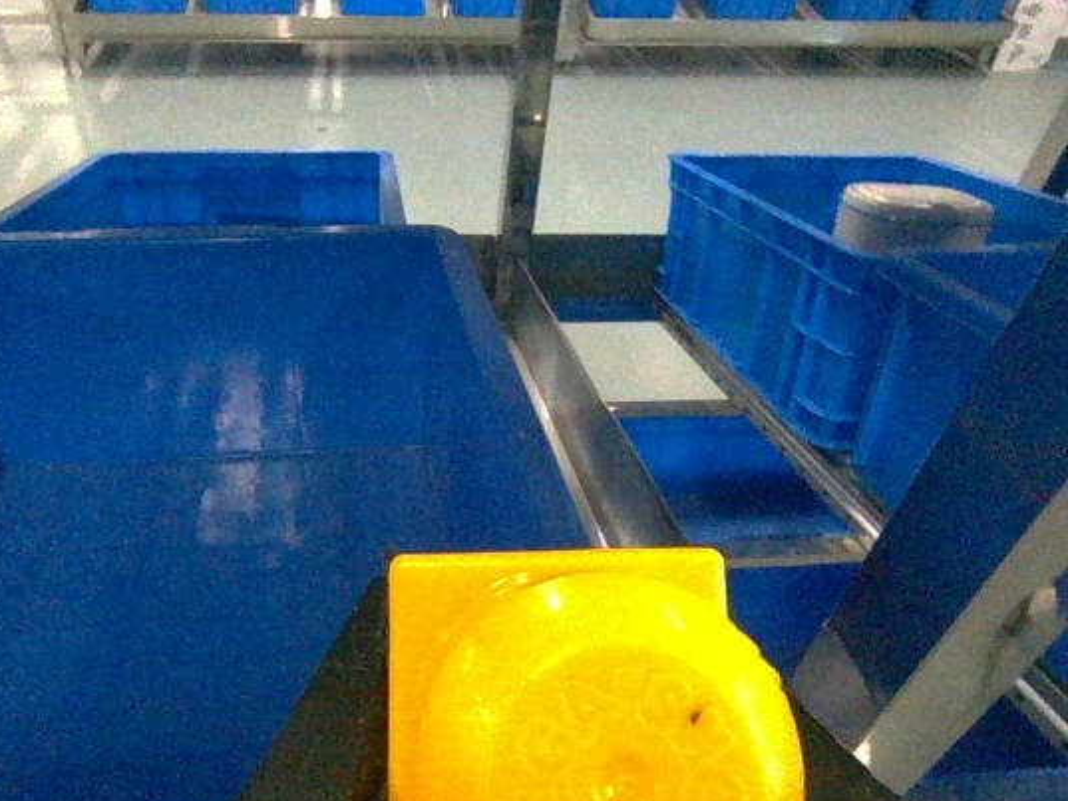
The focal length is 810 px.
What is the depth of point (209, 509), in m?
0.543
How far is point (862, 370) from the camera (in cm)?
61.3
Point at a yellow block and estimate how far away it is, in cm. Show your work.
Location: (591, 732)
Opposite edges: (390, 717), (794, 717)
Size in pixels = 794 - 390 = 404 px
Actual size ≈ 3.3 cm
Distance = focal length · actual size / size in pixels = 810 · 3.3 / 404 = 6.6 cm
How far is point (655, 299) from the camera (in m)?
1.030
